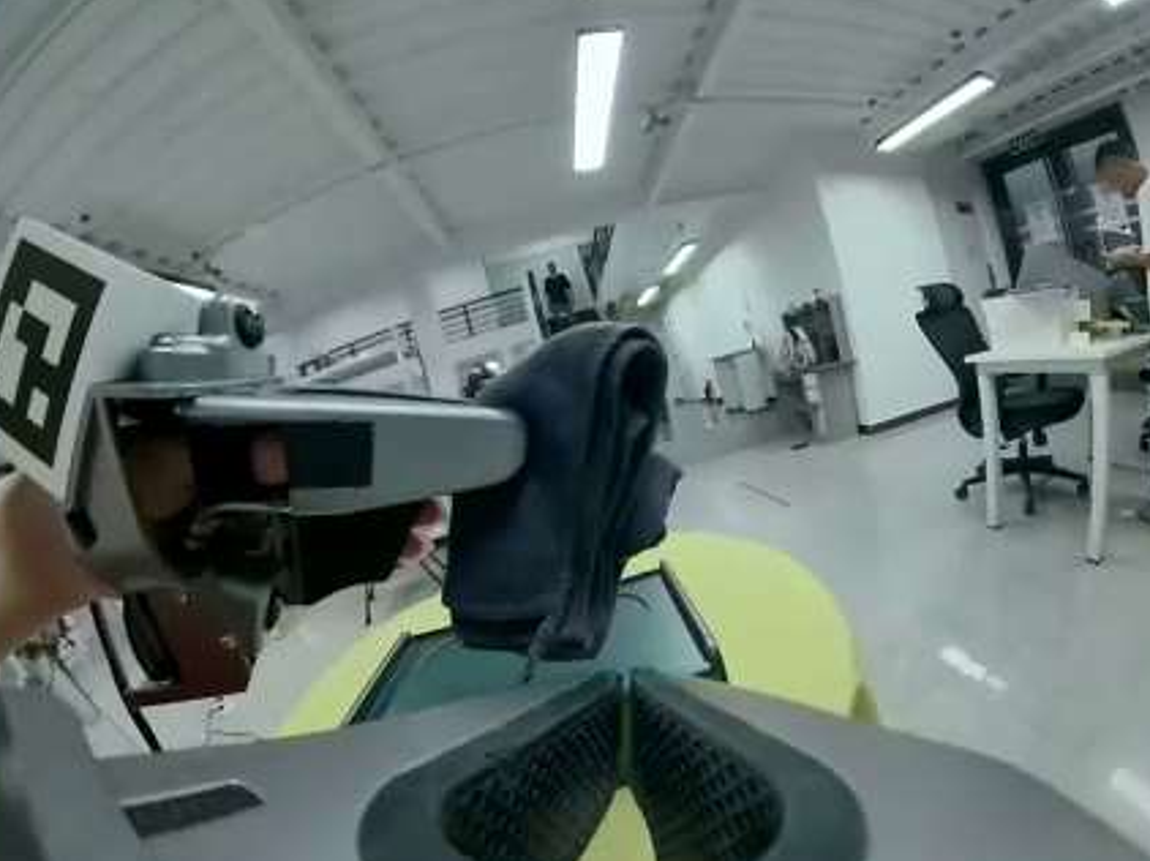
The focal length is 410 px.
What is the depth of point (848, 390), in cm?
351.4
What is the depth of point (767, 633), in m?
0.345
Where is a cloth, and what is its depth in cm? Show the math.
Location: (546, 543)
Edges: (529, 655), (605, 325)
Size in pixels = sqrt((605 - 529)^2 + (655 - 325)^2) = 339 px
Real size ≈ 12.0 cm
Distance = focal length * real size / size in pixels = 410 * 12.0 / 339 = 14.5 cm
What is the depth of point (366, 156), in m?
1.855
